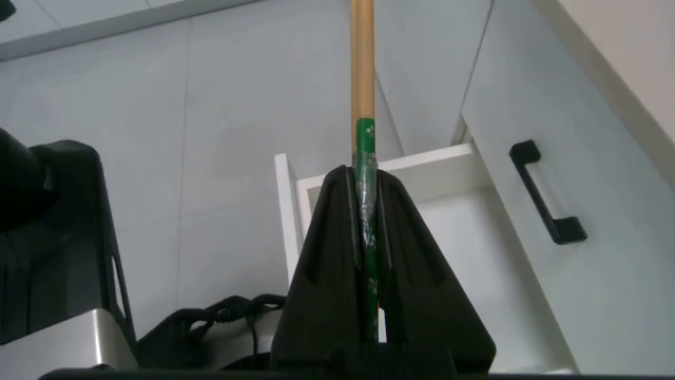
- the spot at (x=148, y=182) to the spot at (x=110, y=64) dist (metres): 0.72
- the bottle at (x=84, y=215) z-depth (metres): No bottle in view
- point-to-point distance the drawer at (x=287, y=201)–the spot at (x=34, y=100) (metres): 1.73
